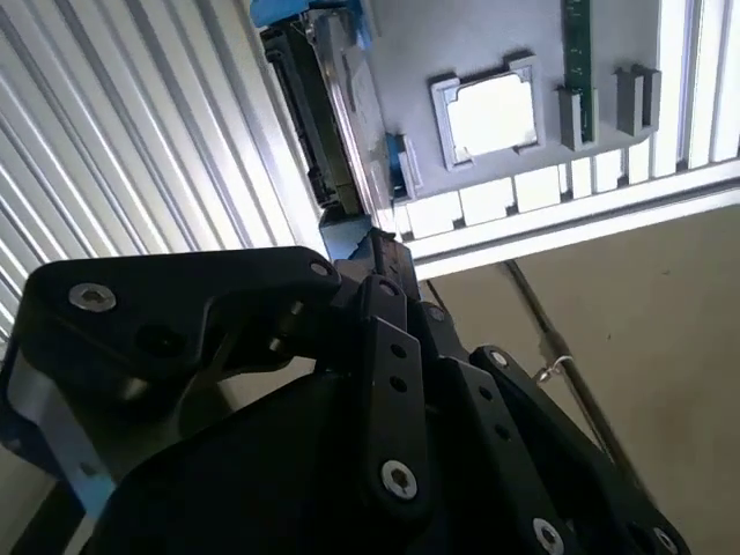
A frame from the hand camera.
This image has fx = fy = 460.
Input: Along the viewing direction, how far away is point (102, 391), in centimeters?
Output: That's 6.7cm.
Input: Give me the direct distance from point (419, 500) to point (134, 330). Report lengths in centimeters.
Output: About 5.0cm, straight-line.
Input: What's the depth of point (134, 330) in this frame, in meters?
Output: It's roughly 0.071m from the lens.
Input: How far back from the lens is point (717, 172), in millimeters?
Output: Estimated at 310mm.
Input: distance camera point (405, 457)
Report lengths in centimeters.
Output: Its depth is about 6.9cm.
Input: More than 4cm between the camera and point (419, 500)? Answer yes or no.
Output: yes
